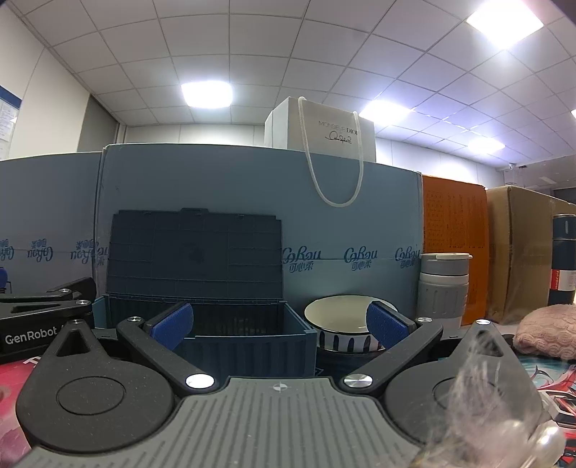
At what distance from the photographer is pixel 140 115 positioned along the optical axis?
10.722 feet

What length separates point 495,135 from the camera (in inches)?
117.97

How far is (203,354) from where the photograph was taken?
17.4cm

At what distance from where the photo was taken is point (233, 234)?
30.2 centimetres

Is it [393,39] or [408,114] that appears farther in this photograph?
[408,114]

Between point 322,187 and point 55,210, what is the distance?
14.51 inches

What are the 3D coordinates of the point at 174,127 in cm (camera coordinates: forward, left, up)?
(368.6, 159.0, 173.4)

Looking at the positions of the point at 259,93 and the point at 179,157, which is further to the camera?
the point at 259,93

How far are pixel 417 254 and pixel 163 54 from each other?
277.1cm

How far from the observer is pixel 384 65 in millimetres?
2129

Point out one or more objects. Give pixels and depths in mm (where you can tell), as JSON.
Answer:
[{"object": "dark blue storage crate", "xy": [245, 346], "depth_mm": 180}, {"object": "white paper bag", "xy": [324, 133], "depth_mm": 364}, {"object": "dark flask", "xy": [563, 259]}, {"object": "grey lidded cup", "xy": [445, 288], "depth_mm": 314}, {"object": "pink knitted cloth", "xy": [547, 331]}]

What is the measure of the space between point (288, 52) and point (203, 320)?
259.1cm

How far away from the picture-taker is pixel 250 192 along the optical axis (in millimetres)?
318

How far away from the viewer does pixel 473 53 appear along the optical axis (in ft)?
4.963

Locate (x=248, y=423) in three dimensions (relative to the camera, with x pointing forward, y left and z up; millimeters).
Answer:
(43, 6, -35)

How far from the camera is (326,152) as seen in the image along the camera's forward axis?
1.195 feet

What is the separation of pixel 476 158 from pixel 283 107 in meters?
5.460

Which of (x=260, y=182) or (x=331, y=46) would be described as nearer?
(x=260, y=182)
